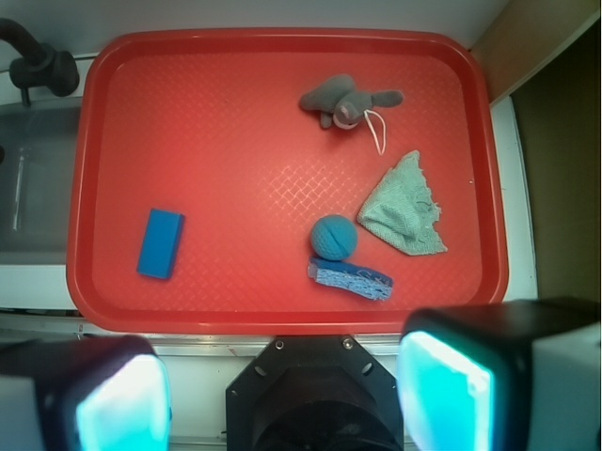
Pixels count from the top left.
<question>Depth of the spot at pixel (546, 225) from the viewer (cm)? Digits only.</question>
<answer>29.6</answer>
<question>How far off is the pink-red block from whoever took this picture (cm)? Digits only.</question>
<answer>not in frame</answer>
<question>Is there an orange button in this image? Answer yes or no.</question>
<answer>no</answer>
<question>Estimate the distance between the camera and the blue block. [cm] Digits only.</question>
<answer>28.4</answer>
